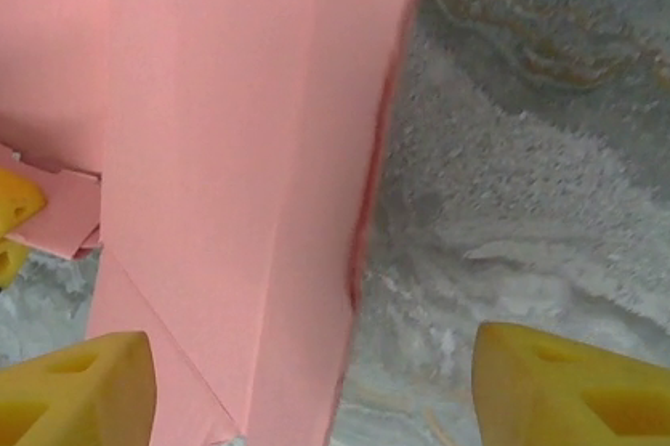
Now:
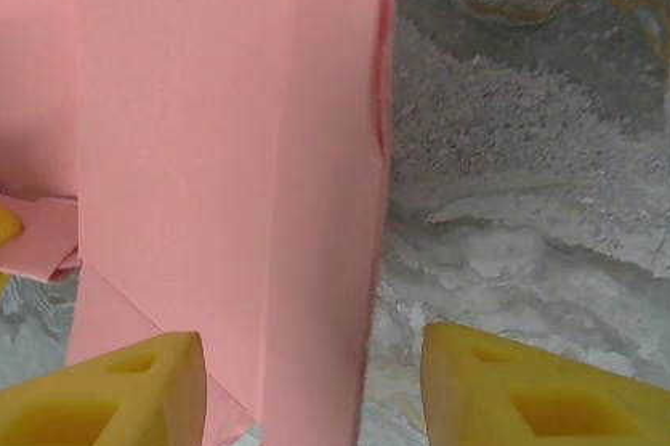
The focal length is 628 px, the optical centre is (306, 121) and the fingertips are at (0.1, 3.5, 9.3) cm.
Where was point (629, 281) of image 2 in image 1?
[644, 334]
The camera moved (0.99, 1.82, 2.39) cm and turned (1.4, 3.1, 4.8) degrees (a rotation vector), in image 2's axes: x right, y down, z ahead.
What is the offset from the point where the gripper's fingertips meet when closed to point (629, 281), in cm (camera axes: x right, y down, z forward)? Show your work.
Match in image 1: (644, 334)
Lens distortion: small
Without the rotation = (644, 334) rotated by (-1.4, -3.1, -4.8) degrees = (621, 318)
Shift in y = 318 - 281 = 37 px
Pixels from centre = 318 - 121 = 197 px
Depth = (focal length × move down - pixels from centre × move ahead) / shift = (628 × 1.82 - 197 × 2.39) / 37 = (1142.96 - 470.83) / 37 = 672.13 / 37 = 18.2 cm
Right of the camera = (x - centre x) × depth / focal length = (629 - 306) × 18.2 / 628 = 9.4 cm
Down from the camera = (y - centre y) × depth / focal length = (281 - 121) × 18.2 / 628 = 4.6 cm
From the fingertips = (right, down, depth) - fingertips = (9.4, 4.6, 18.2) - (0.1, 3.5, 9.3) = (9.3, 1.1, 8.9) cm
Between the fingers? no
